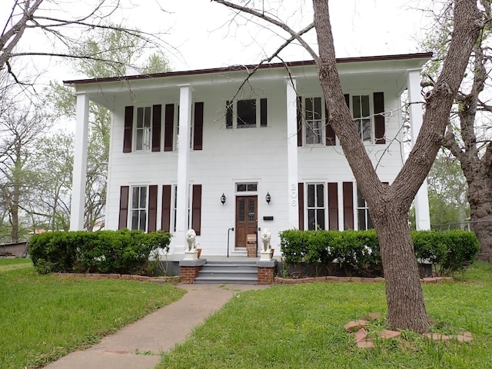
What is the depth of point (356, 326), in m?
4.293
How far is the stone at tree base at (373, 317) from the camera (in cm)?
465.2
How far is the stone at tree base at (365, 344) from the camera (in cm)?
375.1
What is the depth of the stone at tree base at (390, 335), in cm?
386.1
